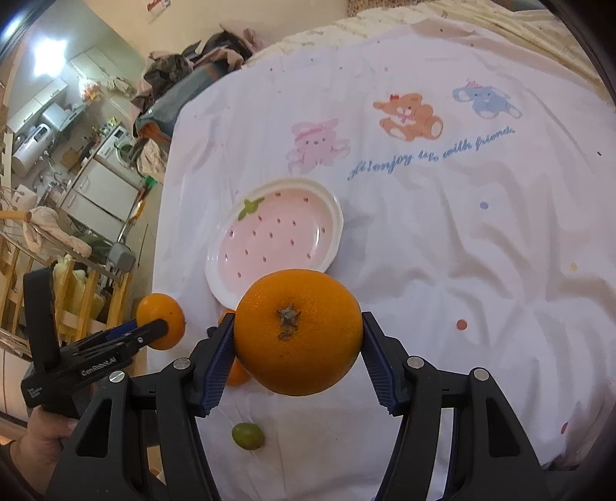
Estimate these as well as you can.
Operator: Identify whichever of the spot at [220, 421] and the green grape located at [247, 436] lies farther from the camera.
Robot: The spot at [220, 421] is farther.
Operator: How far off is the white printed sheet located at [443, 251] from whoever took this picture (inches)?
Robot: Somewhere near 8.1 in.
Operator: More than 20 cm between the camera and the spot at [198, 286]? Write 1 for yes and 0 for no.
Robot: 1
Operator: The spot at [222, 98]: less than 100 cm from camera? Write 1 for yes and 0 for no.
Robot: 1
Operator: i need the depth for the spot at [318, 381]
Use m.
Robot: Somewhere near 0.090 m.
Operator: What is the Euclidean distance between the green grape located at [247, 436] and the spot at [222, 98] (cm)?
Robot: 76.9 cm
